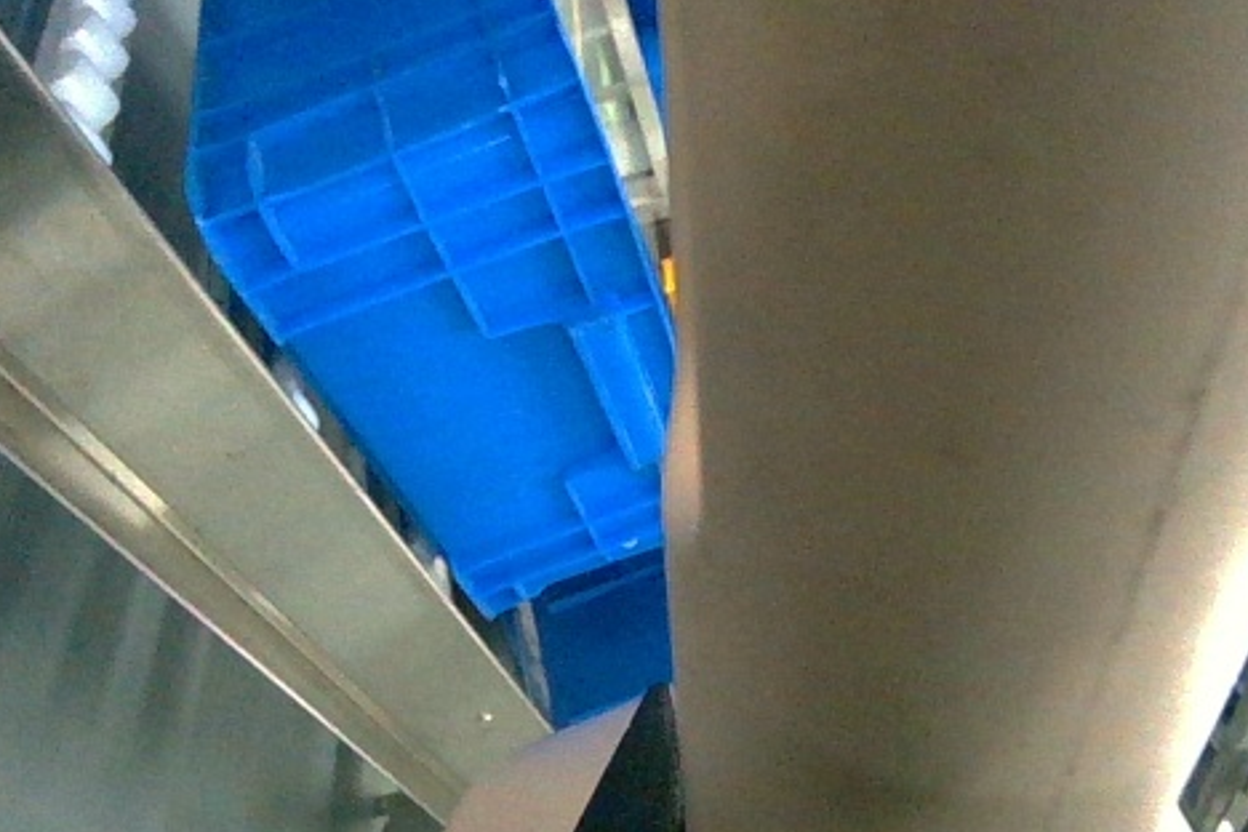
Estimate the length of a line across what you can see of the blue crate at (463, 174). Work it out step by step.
True span ≈ 14.8 cm
Edges: (221, 268), (595, 124)
Span in the image = √((595 − 221)² + (268 − 124)²) = 401 px
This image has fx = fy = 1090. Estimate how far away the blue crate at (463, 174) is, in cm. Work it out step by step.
Distance = focal length × true span ÷ span in the image = 1090 × 14.8 ÷ 401 = 40.2 cm
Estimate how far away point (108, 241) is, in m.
0.321
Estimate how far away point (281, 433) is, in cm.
39.3
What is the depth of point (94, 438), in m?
0.385
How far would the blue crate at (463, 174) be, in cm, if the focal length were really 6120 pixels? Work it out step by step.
Distance = focal length × true span ÷ span in the image = 6120 × 14.8 ÷ 401 = 225.9 cm
